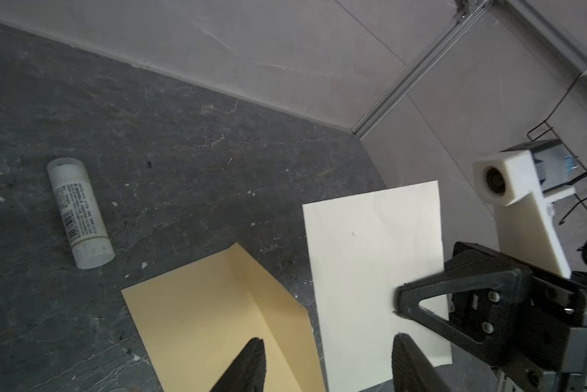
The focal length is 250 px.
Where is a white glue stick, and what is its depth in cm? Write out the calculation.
Position in the image: (86, 233)
Endpoints: (60, 158), (98, 266)
Apparent size = √((98 - 60)² + (266 - 158)²) = 114 px
Actual size ≈ 10.0 cm
Distance from the camera = focal length · actual size / apparent size = 250 · 10.0 / 114 = 21.9 cm
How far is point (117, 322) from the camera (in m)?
0.217
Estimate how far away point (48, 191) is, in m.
0.233
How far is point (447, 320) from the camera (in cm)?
18.3
